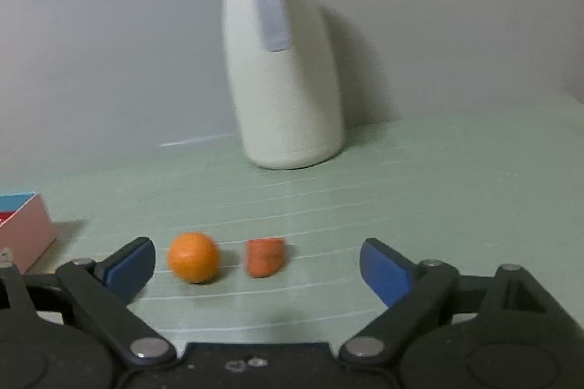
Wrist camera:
Along a one-metre shelf, which could you line up more of, end to end: the small orange fruit at (192, 255) or the white jug? The small orange fruit
If someone wrote a plus sign in front of their answer for the length of the small orange fruit at (192, 255) minus the length of the white jug, did they err? Yes
Suppose the wrist-camera picture is spun 180 degrees. Of the white jug or the small orange fruit at (192, 255), which ends up closer to the image's top? The small orange fruit
